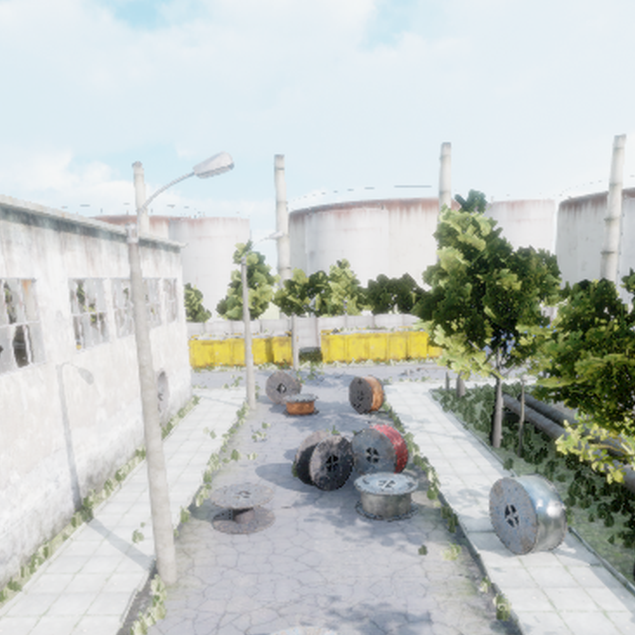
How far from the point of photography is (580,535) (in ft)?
51.6

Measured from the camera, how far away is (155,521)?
43.3 feet

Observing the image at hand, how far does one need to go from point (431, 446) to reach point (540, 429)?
459 centimetres

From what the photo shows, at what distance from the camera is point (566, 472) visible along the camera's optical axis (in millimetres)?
20920

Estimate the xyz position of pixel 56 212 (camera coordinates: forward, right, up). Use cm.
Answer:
(1785, -827, 315)

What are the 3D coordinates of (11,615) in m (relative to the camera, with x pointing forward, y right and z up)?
(11.94, -7.40, -7.18)

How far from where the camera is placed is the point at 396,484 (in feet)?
58.2

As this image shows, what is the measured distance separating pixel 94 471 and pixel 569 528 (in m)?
16.2

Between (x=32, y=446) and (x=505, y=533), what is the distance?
1387cm

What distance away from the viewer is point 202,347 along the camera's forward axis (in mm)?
50240

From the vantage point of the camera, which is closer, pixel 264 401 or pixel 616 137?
pixel 264 401

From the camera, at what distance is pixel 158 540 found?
43.3 feet

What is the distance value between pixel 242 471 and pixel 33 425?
348 inches

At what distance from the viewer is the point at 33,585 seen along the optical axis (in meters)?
13.3

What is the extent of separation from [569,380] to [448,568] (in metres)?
5.78

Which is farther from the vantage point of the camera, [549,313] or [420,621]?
[549,313]

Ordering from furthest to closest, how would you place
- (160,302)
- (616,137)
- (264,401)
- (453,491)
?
(616,137)
(264,401)
(160,302)
(453,491)

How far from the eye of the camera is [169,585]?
43.3ft

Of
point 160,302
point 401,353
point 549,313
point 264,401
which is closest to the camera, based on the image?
point 160,302

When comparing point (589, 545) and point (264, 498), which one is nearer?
point (589, 545)

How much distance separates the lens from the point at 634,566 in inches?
523

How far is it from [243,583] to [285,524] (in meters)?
3.61

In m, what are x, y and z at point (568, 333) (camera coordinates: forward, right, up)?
(13.43, 5.79, -0.52)
